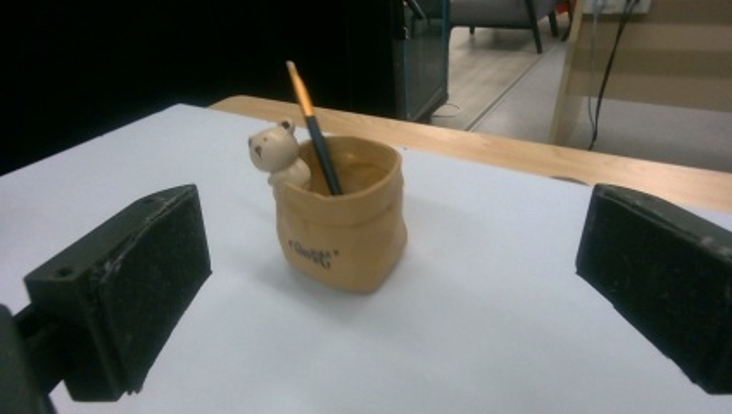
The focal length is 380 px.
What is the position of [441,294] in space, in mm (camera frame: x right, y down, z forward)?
(47, 54, 232)

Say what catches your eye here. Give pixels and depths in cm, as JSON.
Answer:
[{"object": "small bear", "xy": [277, 152], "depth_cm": 20.1}]

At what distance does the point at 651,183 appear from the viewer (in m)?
0.332

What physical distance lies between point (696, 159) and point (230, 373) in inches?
77.75

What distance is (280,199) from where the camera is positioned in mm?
217

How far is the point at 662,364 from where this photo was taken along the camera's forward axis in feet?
0.596

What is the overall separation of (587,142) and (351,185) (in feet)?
5.938

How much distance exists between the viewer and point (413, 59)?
1636 mm

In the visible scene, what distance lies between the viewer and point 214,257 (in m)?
0.281

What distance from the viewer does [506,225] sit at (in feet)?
0.915

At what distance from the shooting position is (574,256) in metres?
0.246

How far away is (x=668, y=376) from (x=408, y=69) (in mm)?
1581

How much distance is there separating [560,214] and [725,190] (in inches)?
6.39

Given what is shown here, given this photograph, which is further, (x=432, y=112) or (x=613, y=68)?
(x=432, y=112)

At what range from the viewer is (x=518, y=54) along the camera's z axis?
2956 mm

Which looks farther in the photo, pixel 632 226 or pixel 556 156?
pixel 556 156

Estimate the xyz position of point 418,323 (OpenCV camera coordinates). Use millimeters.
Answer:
(31, 67, 217)

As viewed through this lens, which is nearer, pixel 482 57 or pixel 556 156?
pixel 556 156
